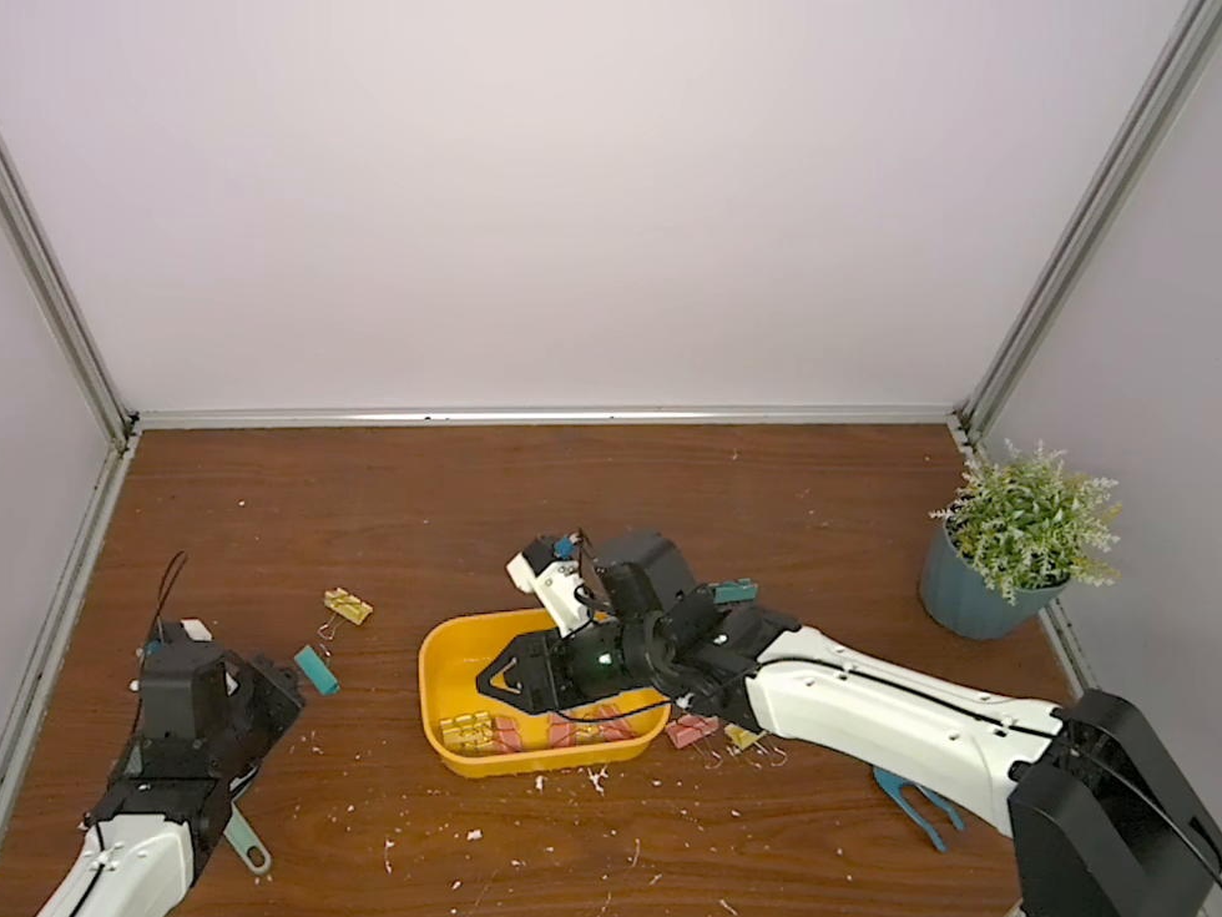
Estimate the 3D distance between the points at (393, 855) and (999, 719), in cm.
56.7
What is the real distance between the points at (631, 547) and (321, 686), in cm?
38.9
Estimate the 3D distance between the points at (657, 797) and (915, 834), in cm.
24.4
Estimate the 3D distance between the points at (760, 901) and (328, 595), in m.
0.548
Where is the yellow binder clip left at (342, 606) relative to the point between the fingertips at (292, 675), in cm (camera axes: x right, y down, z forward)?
2.7, -5.2, 13.2
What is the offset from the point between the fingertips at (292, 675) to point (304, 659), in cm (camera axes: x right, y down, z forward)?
0.7, -1.2, 2.3
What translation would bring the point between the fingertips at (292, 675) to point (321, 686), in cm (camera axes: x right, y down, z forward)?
2.6, 1.4, 1.2
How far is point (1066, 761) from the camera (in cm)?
49.0
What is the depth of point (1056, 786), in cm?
45.2
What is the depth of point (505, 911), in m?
0.833
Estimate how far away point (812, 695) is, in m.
0.571
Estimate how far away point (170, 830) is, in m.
0.596
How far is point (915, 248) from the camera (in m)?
1.083
